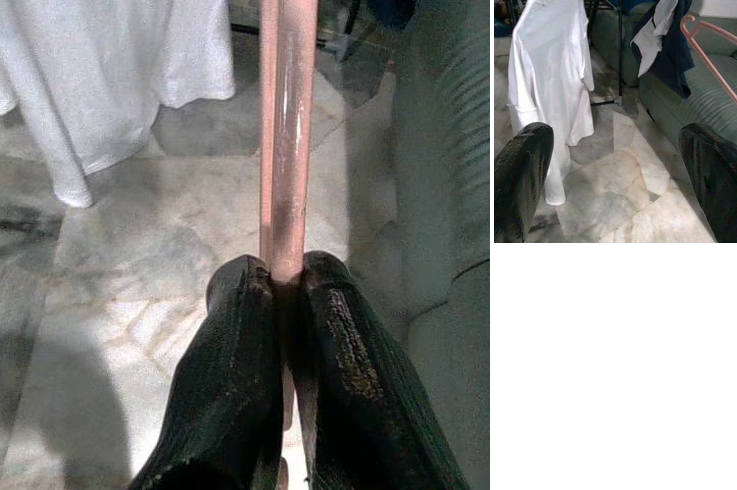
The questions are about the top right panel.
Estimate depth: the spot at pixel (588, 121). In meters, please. 1.031m
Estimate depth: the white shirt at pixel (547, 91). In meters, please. 0.551m
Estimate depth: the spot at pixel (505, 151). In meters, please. 0.067m
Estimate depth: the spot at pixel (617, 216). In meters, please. 0.837m
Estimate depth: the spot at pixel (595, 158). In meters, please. 1.009m
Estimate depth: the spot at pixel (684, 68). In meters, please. 0.666m
